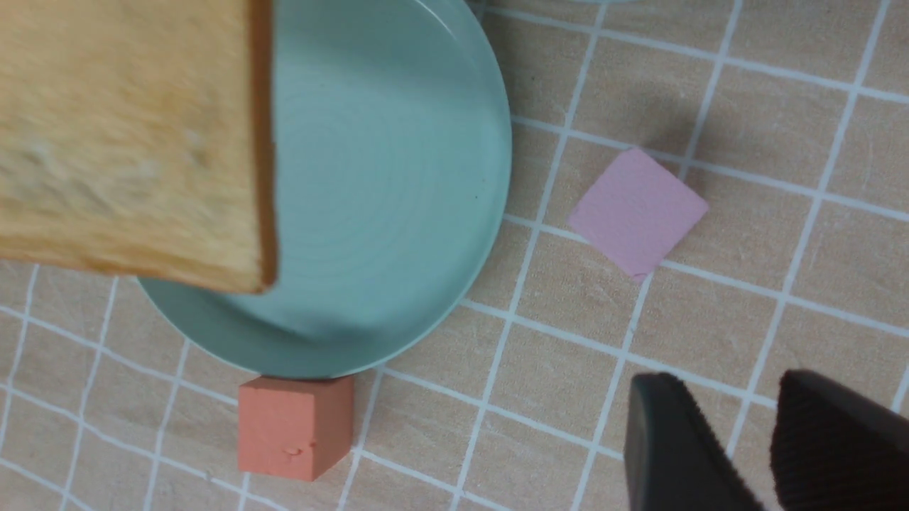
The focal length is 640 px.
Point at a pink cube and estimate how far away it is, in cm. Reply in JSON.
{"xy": [639, 210], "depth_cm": 22.1}
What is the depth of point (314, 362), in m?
0.276
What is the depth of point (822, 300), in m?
0.239
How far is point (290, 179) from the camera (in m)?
0.289
